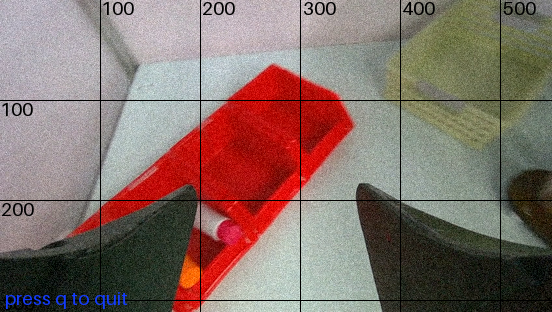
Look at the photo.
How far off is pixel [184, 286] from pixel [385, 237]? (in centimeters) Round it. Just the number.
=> 29
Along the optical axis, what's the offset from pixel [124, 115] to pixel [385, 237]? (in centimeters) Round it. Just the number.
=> -47
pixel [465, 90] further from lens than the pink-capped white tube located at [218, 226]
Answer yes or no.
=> yes
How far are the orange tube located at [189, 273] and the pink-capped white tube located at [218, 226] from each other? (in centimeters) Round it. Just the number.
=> 6
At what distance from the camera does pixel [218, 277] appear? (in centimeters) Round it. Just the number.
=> 35
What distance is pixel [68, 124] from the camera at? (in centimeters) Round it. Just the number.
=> 50
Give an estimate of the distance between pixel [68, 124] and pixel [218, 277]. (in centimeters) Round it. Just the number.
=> 39
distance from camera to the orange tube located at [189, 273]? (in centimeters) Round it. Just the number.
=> 32
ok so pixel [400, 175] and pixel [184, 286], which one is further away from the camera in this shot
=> pixel [400, 175]
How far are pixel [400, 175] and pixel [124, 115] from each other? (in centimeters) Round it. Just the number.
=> 54
